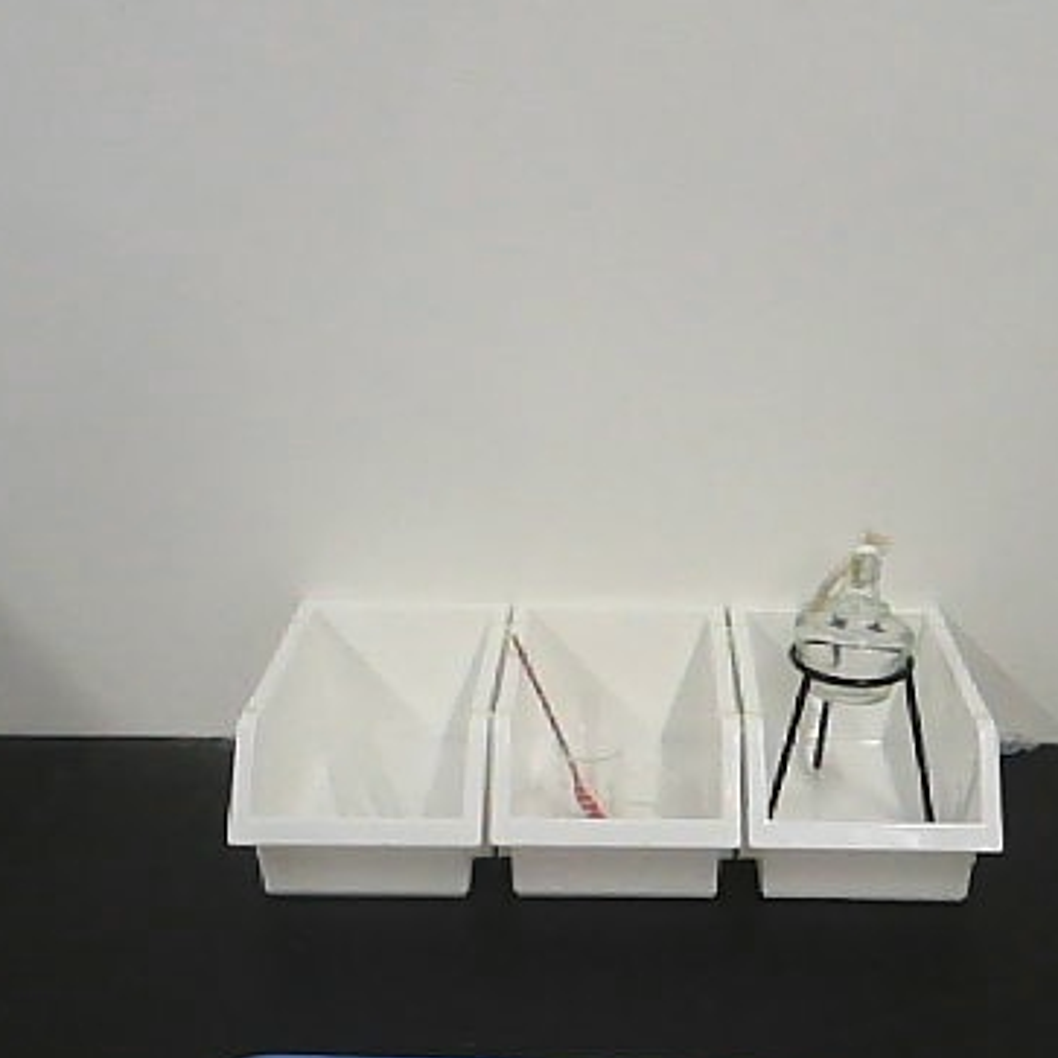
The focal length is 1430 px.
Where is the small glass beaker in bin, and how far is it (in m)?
(593, 762), 1.044 m
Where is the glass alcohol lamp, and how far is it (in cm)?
(858, 657), 94.1 cm
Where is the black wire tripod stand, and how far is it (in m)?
(805, 674), 1.047 m
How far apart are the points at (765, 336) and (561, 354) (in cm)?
14.0
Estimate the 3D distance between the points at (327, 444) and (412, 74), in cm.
25.0
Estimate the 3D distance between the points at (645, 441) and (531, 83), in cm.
24.5
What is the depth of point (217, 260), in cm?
96.2
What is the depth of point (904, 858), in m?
0.878
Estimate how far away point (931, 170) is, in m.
0.930
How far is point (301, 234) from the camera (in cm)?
95.1
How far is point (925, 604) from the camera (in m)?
1.044
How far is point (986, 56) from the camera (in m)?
0.903
